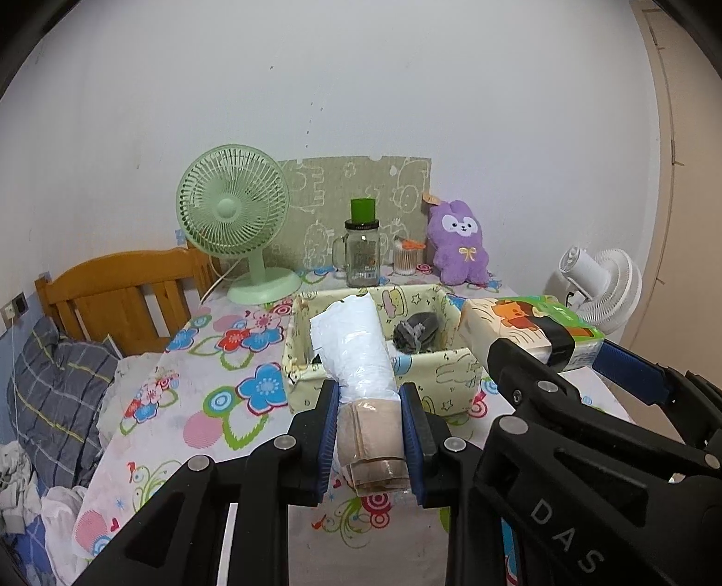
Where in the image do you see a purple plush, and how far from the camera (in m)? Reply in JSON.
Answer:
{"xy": [458, 241], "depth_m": 0.611}

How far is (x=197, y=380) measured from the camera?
1.147 ft

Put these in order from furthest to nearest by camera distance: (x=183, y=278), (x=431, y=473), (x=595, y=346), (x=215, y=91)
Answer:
(x=183, y=278), (x=215, y=91), (x=595, y=346), (x=431, y=473)

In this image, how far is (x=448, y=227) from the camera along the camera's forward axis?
62.5 cm

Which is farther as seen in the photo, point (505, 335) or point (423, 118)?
point (423, 118)

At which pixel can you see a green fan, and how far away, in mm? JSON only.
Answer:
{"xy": [233, 222], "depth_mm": 449}

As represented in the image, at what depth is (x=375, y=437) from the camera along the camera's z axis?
91mm

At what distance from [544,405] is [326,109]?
70.4 centimetres

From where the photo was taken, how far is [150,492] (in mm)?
180

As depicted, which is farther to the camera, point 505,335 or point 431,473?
point 505,335

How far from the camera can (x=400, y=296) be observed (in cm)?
37.8

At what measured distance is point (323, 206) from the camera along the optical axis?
2.220ft

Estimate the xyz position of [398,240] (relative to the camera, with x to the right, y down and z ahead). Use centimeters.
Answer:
(9.0, -12.9, 68.2)

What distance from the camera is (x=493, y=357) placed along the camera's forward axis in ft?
0.361

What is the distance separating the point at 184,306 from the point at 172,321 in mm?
73

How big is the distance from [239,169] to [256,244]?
0.146 meters

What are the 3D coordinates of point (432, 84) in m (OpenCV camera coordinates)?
(0.171, -0.522, 0.555)

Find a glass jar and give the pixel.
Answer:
(363, 255)

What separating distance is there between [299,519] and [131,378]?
0.526 metres

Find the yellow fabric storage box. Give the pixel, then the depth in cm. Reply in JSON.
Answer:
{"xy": [451, 376], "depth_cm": 25.5}

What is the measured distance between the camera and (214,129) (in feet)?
1.829
